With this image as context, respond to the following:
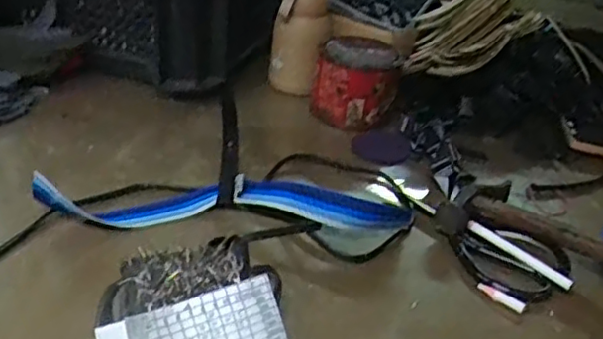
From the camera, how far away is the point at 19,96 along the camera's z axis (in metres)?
0.795

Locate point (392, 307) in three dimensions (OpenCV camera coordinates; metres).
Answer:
(0.076, 0.116, 0.557)

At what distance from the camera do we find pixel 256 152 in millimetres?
918

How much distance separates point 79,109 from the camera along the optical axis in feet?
2.579

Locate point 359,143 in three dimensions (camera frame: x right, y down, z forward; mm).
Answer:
(74, -33, 840)

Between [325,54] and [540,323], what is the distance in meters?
0.418

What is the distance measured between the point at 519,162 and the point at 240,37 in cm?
45.5

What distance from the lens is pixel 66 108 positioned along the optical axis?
790 mm

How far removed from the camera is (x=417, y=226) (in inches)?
26.33

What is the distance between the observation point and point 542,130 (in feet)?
2.606

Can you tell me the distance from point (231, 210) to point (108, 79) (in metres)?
0.318

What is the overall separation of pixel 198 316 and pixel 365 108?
0.488 metres

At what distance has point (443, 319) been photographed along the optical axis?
1.797 ft

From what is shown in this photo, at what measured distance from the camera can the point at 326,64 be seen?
31.97 inches

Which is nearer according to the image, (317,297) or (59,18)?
(317,297)

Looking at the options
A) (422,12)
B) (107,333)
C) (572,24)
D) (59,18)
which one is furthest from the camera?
(572,24)

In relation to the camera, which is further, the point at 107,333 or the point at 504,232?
the point at 504,232

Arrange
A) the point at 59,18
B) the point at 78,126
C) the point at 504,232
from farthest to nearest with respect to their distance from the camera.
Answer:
the point at 59,18, the point at 78,126, the point at 504,232

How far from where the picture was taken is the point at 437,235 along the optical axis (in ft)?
2.122

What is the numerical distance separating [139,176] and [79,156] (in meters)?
0.070

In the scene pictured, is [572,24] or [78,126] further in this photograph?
[572,24]

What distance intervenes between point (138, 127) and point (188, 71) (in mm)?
106

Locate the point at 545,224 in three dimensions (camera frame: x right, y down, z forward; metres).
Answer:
(0.225, 0.051, 0.614)
